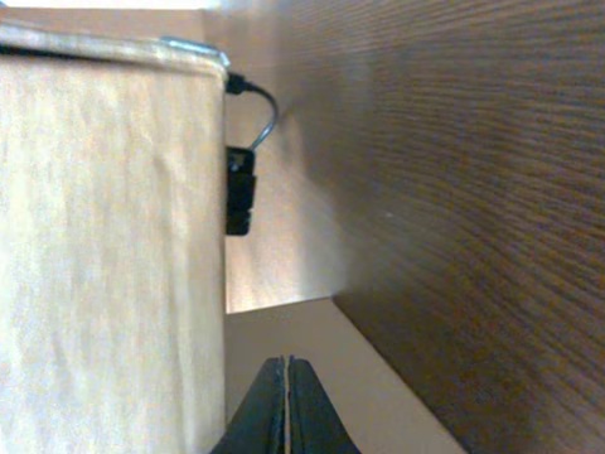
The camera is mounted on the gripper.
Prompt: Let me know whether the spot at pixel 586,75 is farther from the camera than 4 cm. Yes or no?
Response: Yes

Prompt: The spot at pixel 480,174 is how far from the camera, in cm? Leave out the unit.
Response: 13.6

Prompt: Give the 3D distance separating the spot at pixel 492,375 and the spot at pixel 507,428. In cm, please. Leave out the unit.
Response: 1.7

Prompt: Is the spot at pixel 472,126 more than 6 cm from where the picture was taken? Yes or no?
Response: Yes

